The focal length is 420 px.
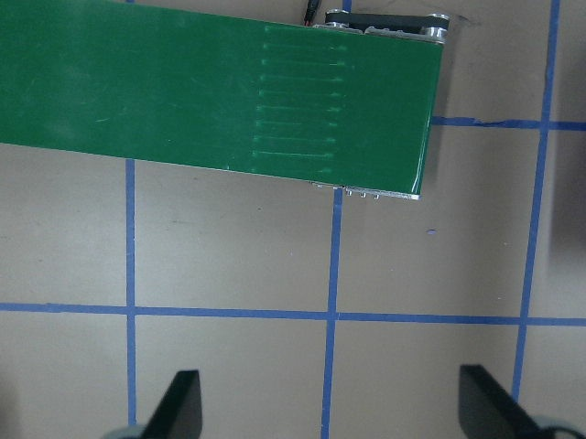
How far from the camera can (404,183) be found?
1.414 feet

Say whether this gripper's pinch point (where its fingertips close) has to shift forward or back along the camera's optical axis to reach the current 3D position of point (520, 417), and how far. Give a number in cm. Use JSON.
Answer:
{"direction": "back", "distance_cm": 4.9}

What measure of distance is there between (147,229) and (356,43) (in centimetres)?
31.4

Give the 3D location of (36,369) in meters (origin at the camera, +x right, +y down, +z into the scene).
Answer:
(-0.329, 0.192, 0.527)

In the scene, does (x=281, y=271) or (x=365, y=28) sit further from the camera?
(x=281, y=271)

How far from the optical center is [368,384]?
537mm

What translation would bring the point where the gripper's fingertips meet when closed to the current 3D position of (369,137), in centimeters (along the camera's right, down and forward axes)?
(6.1, -14.0, 26.7)

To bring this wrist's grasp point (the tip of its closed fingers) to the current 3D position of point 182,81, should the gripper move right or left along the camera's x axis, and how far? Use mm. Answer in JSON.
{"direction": "left", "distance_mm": 126}

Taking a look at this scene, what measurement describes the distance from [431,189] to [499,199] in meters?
0.084

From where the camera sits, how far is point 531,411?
1.789ft

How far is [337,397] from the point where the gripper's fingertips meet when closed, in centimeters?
41.7

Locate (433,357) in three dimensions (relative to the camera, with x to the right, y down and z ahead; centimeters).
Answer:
(17.0, 17.7, 53.4)

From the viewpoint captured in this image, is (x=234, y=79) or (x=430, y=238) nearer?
(x=234, y=79)

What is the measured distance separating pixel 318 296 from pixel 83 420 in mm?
339

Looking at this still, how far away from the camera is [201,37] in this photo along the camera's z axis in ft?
1.365

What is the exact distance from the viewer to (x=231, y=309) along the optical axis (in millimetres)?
521

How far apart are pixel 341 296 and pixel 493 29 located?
14.15 inches

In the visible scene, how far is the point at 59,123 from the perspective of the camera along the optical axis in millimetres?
421

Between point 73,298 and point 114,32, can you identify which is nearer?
point 114,32

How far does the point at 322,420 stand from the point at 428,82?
0.425 m

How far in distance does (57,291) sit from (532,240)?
58.3 cm

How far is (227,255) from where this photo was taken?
0.512 m

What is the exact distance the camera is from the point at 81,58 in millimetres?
417

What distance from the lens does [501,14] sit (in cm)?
48.2

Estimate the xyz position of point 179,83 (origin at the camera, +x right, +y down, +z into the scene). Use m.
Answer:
(-0.118, -0.133, 0.421)
